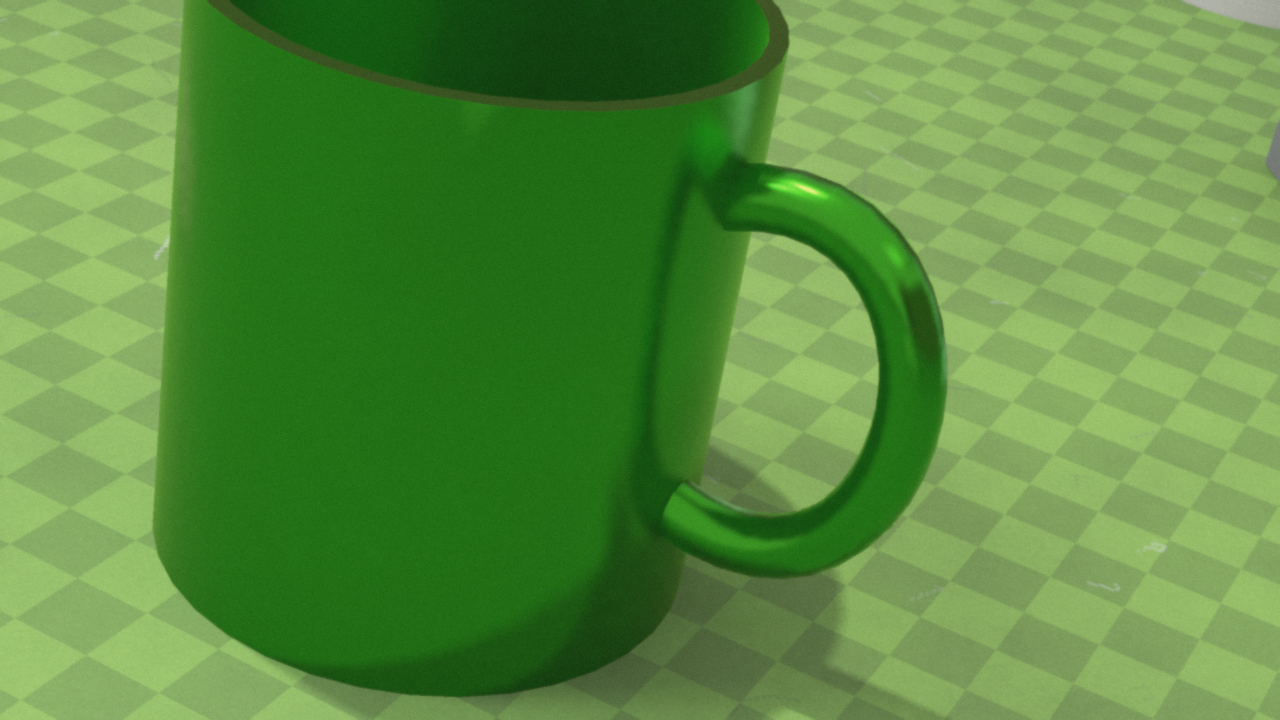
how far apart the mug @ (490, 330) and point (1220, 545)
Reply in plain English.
0.167 metres
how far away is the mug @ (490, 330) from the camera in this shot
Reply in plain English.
Its depth is about 0.298 metres.
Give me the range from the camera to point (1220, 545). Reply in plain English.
0.401 metres or so.
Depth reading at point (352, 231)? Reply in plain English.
About 0.292 metres.
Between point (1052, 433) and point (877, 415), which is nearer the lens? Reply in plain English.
I'd say point (877, 415).
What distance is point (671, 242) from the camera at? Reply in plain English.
I'd say 0.303 metres.
